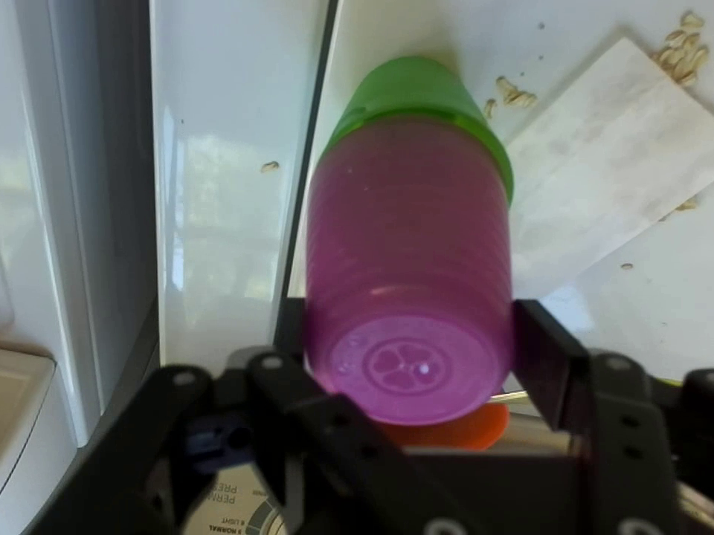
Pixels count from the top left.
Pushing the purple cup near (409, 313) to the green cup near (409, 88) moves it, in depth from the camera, farther
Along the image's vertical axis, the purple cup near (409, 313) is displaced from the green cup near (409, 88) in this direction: down.
